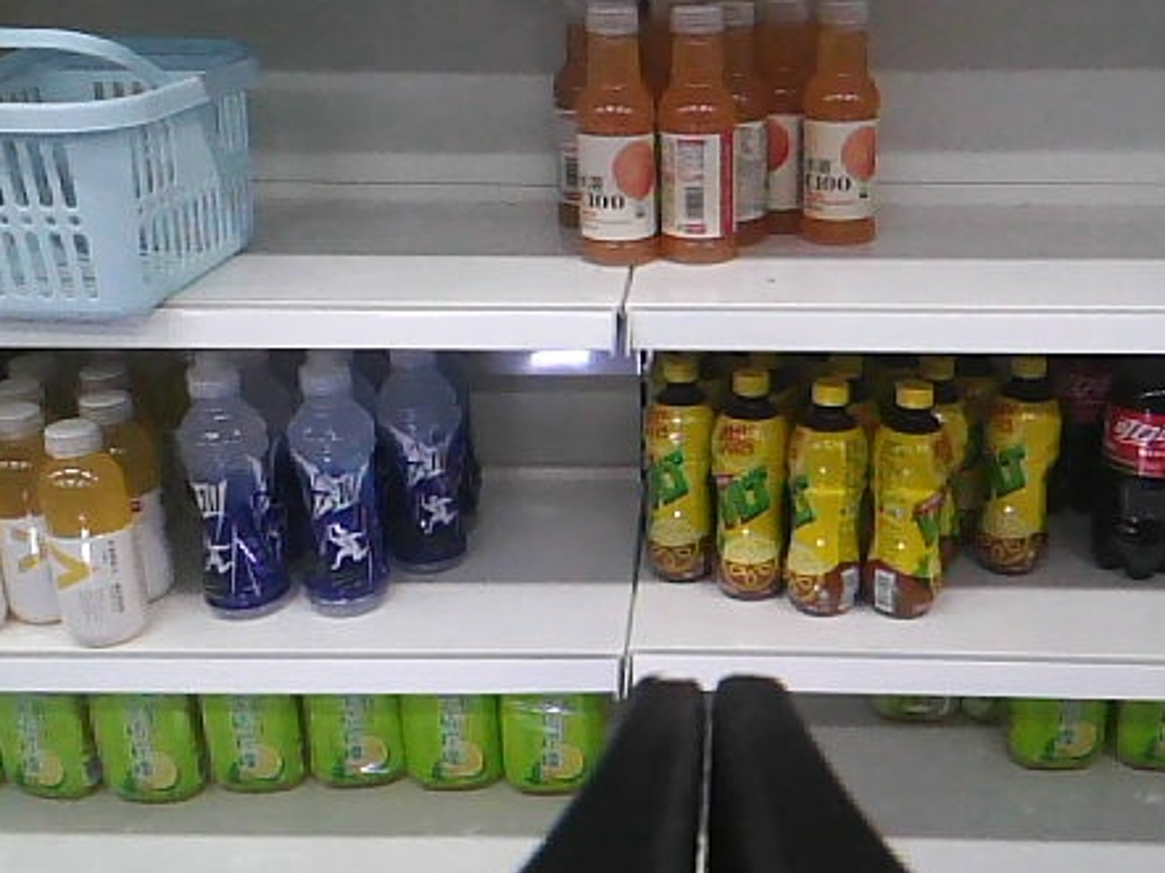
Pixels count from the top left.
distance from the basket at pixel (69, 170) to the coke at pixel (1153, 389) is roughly eighty-five centimetres
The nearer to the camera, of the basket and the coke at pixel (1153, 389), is the basket.
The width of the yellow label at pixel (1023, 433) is six centimetres.
